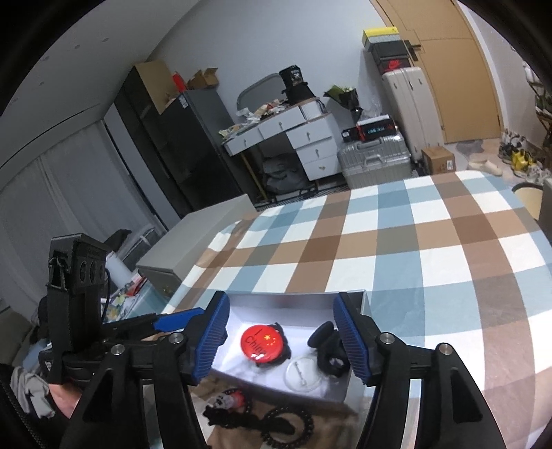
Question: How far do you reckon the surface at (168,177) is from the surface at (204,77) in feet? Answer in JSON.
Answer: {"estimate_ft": 4.4}

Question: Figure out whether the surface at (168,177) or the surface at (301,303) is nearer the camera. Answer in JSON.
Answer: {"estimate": "surface at (301,303)"}

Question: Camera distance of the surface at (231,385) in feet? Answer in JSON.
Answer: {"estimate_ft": 0.7}

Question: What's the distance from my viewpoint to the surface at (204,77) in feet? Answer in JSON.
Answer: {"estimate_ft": 5.3}

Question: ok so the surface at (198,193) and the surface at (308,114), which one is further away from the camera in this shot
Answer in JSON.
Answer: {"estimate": "surface at (198,193)"}

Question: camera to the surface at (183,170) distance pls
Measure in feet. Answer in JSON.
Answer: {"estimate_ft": 7.1}

